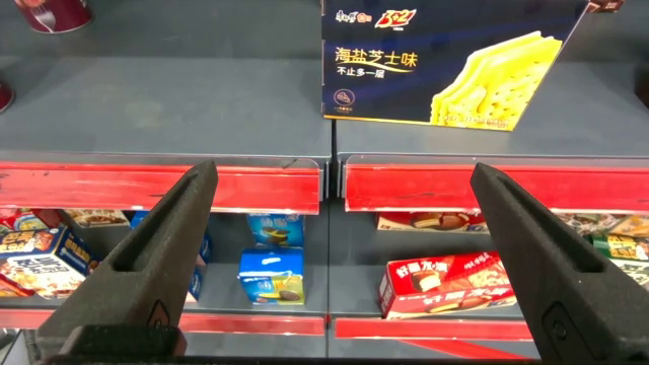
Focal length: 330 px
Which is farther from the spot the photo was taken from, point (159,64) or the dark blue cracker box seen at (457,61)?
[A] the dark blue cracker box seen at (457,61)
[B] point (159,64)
[B] point (159,64)
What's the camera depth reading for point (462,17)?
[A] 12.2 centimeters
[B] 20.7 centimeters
[B] 20.7 centimeters
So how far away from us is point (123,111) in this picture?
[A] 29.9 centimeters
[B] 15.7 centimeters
[A] 29.9 centimeters
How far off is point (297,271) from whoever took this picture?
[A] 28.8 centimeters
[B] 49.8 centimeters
[B] 49.8 centimeters
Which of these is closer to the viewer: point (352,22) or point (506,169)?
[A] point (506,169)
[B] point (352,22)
[B] point (352,22)
